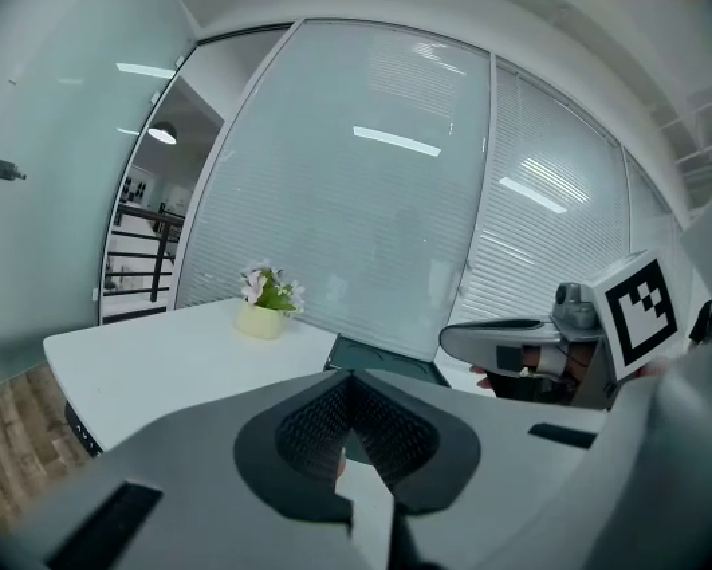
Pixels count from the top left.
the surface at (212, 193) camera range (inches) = 28.8
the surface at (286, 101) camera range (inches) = 26.9
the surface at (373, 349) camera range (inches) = 19.1
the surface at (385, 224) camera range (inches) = 27.4
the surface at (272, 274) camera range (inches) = 20.2
